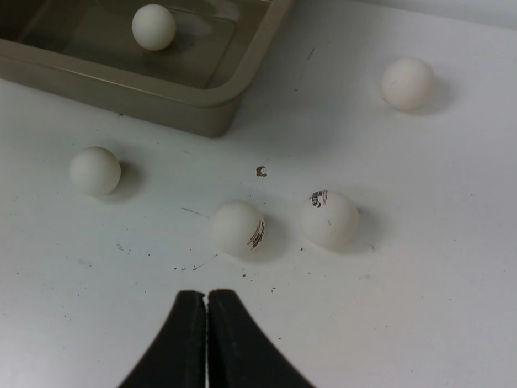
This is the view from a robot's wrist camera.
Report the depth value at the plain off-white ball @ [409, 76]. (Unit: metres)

It's roughly 0.382 m from the lens.

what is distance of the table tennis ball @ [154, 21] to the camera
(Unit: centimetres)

I'd estimate 44.7 cm.

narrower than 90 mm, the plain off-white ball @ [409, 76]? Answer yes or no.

Yes.

